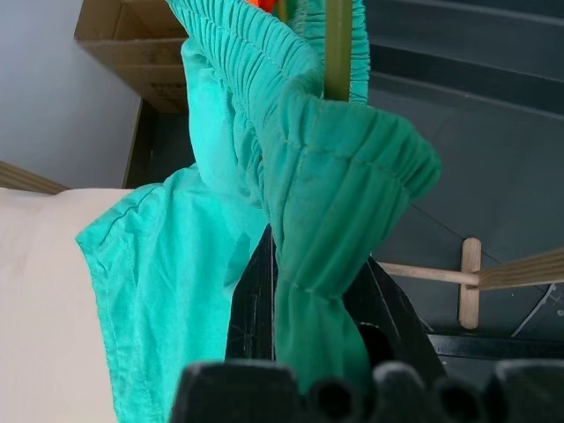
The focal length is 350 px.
Q1. Work out whether the spot at [92, 319] or the spot at [369, 198] is the more distant one.
A1. The spot at [92, 319]

Q2. Of the spot at [278, 33] and the spot at [407, 325], which is a longer way from the camera?
A2. The spot at [278, 33]

Q3. Is the spot at [83, 262] or the spot at [389, 335] the nearer one?
A3. The spot at [389, 335]

Q4. What's the as-the-crow-flies distance from the spot at [389, 335] to the spot at [92, 319], in centimeters?
A4. 30.0 centimetres

